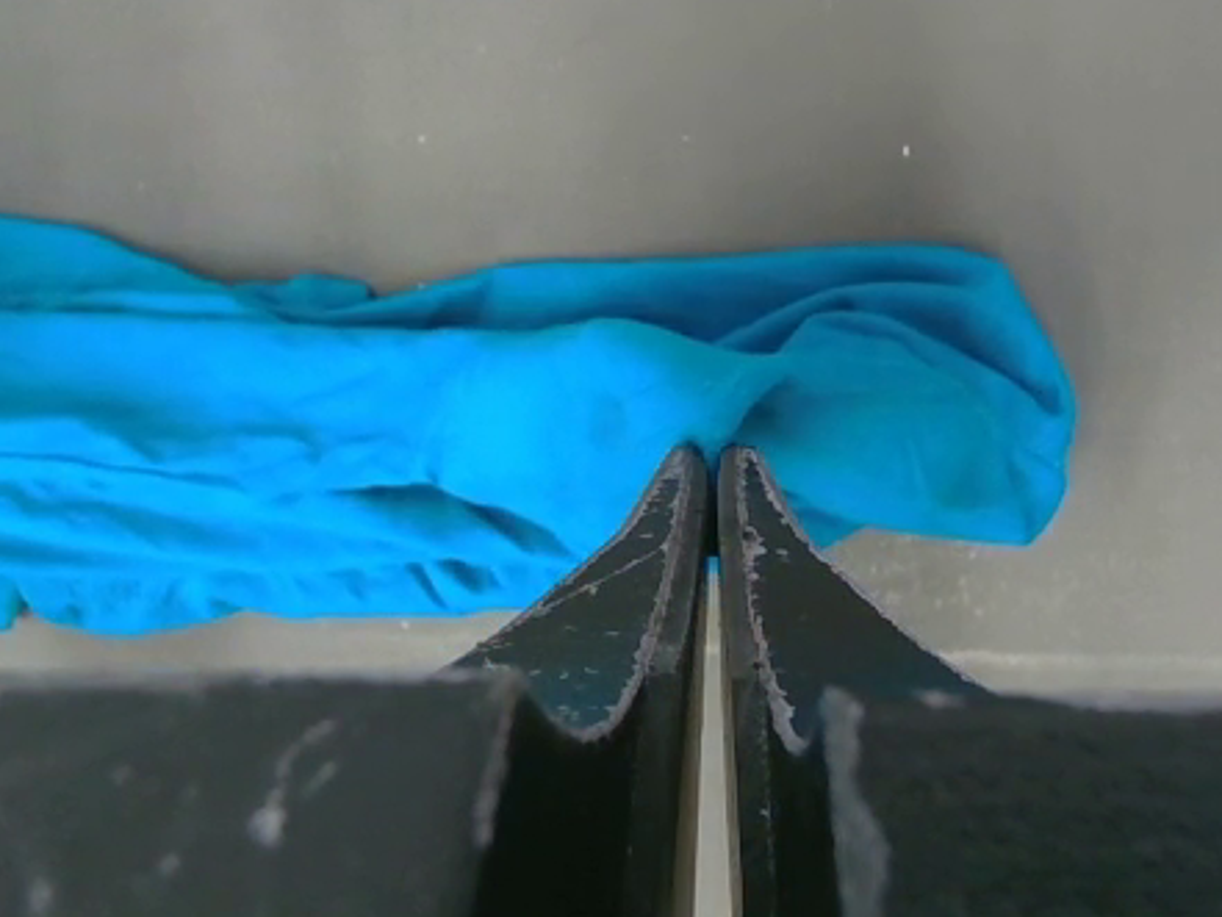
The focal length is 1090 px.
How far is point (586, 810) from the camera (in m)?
0.043
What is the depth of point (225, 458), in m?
0.345
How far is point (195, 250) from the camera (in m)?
0.396
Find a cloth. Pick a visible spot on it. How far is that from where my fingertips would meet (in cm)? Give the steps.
Where the fingertips would meet: pixel (715, 469), depth ~ 14.9 cm
Cloth: pixel (112, 439), depth ~ 35.1 cm
Forward = object depth - fingertip depth = 35.1 - 14.9 = 20.2 cm
Right of the fingertips ~ -20.1 cm
Down from the fingertips ~ 1.8 cm
Total distance = sqrt(forward**2 + right**2 + down**2) = sqrt(20.2**2 + (-20.1)**2 + 1.8**2) = 28.6 cm
